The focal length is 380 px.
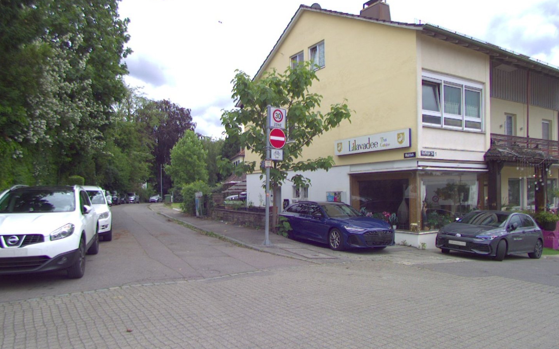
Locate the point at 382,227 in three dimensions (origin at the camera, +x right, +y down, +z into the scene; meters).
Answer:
(2.95, 1.51, 11.48)

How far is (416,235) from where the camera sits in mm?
13495

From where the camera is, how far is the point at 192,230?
49.3 feet

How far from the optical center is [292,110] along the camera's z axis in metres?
12.8

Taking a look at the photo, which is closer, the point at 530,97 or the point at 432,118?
the point at 432,118

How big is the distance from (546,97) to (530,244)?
41.6ft

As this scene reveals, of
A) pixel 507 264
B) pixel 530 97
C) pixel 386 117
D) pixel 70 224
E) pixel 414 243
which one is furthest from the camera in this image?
pixel 530 97

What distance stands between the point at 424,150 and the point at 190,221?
35.2 ft

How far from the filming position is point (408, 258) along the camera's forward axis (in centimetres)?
1066

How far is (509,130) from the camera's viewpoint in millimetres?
20157

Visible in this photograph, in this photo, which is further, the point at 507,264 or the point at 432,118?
the point at 432,118

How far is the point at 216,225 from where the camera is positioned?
16.0 m

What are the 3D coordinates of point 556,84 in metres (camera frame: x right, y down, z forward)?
(14.92, -4.68, 22.78)

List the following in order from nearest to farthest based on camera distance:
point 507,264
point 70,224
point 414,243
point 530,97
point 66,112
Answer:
point 70,224 < point 507,264 < point 66,112 < point 414,243 < point 530,97

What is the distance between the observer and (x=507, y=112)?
19.9 meters

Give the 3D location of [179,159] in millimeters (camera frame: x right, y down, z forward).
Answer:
(-12071, -1817, 45454)

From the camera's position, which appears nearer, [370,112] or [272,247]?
[272,247]

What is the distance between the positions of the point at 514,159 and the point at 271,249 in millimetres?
11562

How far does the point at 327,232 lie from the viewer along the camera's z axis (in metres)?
12.1

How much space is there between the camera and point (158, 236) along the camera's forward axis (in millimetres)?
12174

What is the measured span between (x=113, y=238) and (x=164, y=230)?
2825mm

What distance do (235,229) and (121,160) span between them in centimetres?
3421

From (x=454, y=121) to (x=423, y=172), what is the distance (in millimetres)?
2511
